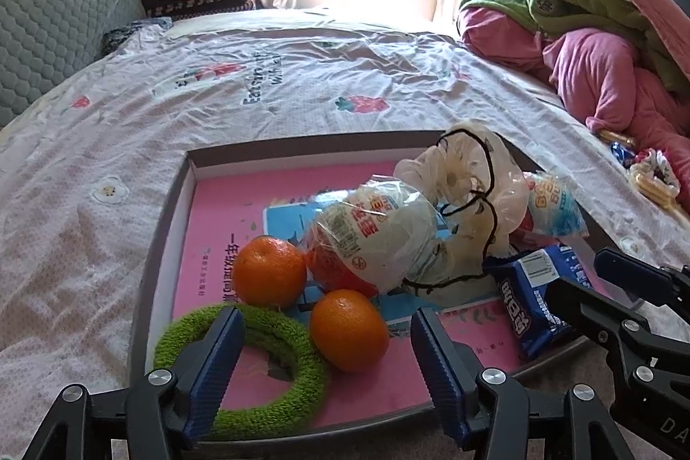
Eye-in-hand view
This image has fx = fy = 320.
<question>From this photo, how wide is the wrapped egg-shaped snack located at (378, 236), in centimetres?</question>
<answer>6.6 centimetres</answer>
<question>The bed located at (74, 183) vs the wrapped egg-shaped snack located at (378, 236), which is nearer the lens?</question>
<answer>The wrapped egg-shaped snack</answer>
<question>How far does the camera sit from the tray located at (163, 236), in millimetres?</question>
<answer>182 millimetres</answer>
